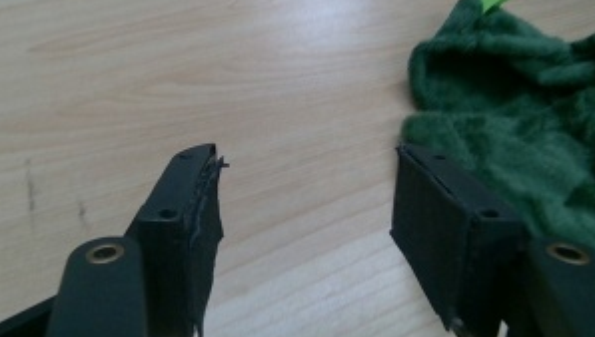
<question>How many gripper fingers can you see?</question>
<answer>Two gripper fingers</answer>
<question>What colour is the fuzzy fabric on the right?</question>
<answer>Green</answer>
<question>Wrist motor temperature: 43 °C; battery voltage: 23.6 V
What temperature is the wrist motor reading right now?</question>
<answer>The wrist motor is reading 43 °C.</answer>
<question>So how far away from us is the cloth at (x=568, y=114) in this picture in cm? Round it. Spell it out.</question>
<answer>twenty-three centimetres</answer>
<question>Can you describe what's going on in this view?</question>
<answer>A dark gripper is open above a light wood-grain surface, with nothing held between its fingers. A rumpled, fuzzy dark green cloth lies on the right, and a bit of something bright green shows at the top edge.</answer>
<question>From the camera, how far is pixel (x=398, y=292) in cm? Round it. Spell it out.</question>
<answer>nineteen centimetres</answer>
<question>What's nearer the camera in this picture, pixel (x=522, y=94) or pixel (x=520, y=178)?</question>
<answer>pixel (x=520, y=178)</answer>
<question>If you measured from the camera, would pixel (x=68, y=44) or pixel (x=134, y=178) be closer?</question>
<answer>pixel (x=134, y=178)</answer>
